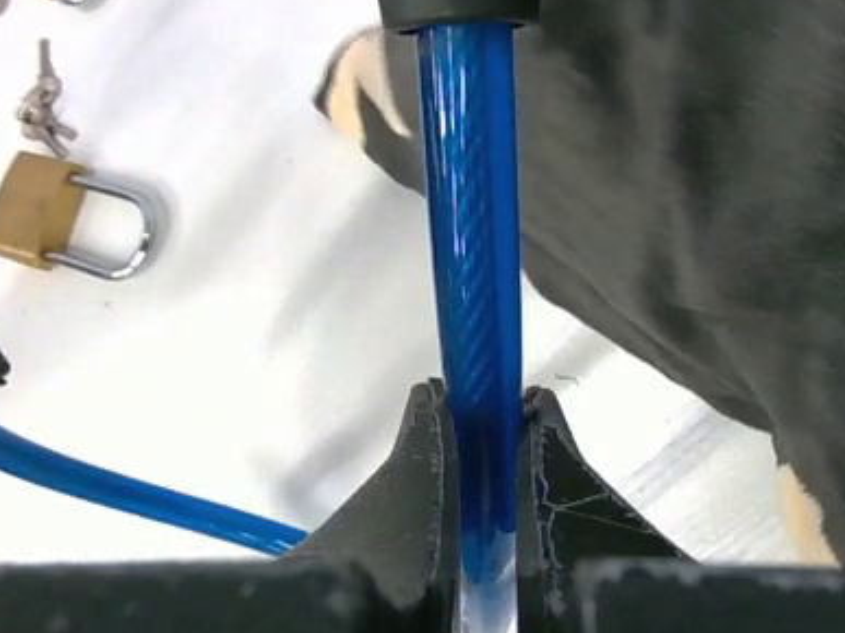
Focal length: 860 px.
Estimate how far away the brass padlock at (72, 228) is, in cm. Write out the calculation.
True size: about 4.8 cm
Edges: (63, 264), (87, 171)
Apparent size = sqrt((87 - 63)^2 + (264 - 171)^2) = 96 px
Depth = focal length * true size / apparent size = 860 * 4.8 / 96 = 43.0 cm
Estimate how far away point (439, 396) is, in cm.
13.3
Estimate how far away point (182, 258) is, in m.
0.396
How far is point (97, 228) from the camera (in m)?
0.428
